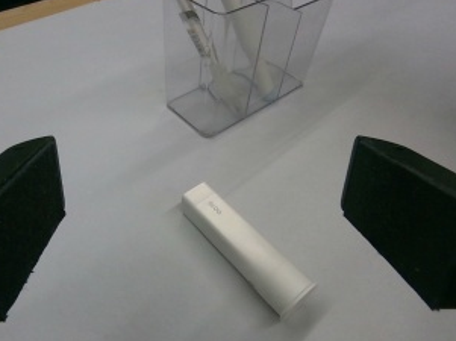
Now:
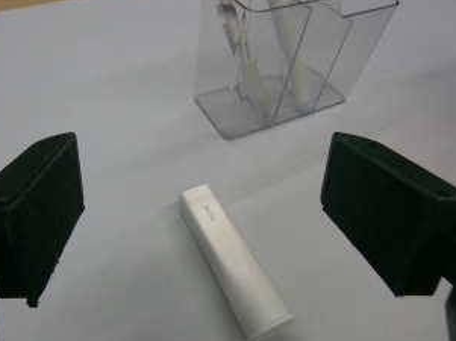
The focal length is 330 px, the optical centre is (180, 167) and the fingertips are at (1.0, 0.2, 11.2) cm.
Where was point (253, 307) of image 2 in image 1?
[278, 284]
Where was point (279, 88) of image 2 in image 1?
[246, 82]
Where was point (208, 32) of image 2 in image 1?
[171, 39]
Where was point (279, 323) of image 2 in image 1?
[305, 293]
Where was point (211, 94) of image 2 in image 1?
[183, 97]
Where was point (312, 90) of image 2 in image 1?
[274, 80]
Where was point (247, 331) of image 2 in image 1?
[278, 308]
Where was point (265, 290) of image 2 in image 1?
[284, 266]
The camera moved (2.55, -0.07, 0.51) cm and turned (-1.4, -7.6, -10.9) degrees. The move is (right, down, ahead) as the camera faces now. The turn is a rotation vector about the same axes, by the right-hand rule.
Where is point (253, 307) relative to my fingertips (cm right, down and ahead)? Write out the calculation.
Match in image 1: (278, 284)
Lens distortion: small
Corrected for the turn = (278, 284) rotated by (1.4, 7.6, 10.9) degrees = (302, 301)
Disparity in x = 302 - 253 = 49 px
Pixels from centre = 302 - 180 = 122 px
Depth = (focal length * move right - pixels from centre * move ahead) / disparity = (330 * 2.55 - 122 * 0.51) / 49 = (841.5 - 62.22) / 49 = 779.28 / 49 = 15.9 cm
Right of the camera = (x - centre x) * depth / focal length = (253 - 180) * 15.9 / 330 = 3.5 cm
Down from the camera = (y - centre y) * depth / focal length = (307 - 167) * 15.9 / 330 = 6.7 cm
Offset = (right, down, depth) - fingertips = (3.5, 6.7, 15.9) - (1.0, 0.2, 11.2) = (2.5, 6.5, 4.7) cm
Would the fingertips close on that exact spot? no
